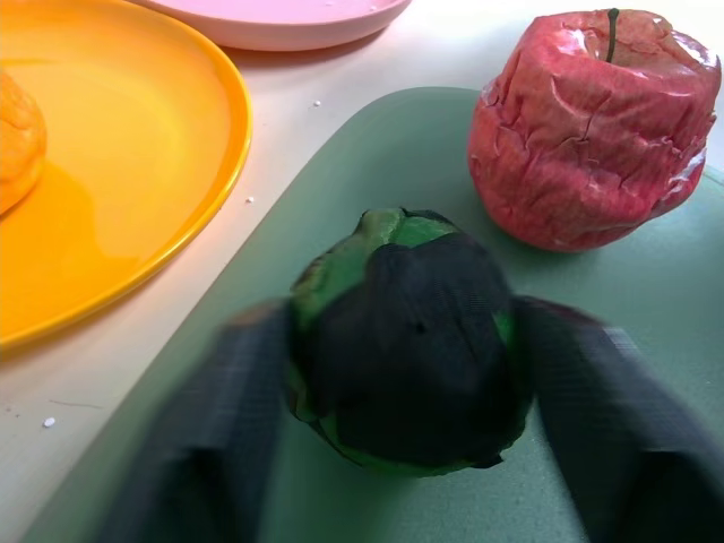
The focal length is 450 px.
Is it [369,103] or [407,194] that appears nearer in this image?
[407,194]

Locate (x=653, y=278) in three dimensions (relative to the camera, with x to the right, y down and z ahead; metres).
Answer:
(0.109, 0.002, 0.165)

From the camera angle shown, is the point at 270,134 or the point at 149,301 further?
the point at 270,134

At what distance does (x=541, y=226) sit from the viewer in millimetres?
146

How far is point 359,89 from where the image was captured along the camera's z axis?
227 millimetres

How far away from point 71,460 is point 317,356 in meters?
0.08

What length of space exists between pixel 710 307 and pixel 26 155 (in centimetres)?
24.9

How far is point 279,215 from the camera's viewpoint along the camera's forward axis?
17.0cm

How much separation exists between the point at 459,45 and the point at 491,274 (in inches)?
8.52

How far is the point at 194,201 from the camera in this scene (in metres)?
0.16

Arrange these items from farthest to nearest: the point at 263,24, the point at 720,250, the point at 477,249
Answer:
the point at 263,24
the point at 720,250
the point at 477,249

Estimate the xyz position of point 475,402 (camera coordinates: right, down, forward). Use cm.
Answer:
(2.2, 2.5, 8.5)

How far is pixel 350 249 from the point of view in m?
0.10

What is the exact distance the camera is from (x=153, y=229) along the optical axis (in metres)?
0.16

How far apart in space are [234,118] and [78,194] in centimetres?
6.7

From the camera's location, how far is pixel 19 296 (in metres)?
0.14

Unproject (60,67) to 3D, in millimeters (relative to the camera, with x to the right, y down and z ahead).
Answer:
(-141, -97, 207)

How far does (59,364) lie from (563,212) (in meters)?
0.16

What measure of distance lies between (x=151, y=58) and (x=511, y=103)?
17.2cm

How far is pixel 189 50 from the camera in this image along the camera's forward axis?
20.6 centimetres

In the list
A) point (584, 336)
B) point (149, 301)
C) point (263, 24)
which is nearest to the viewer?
point (584, 336)

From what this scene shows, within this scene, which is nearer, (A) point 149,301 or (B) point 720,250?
(A) point 149,301

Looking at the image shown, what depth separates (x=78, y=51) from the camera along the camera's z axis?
21.2 centimetres
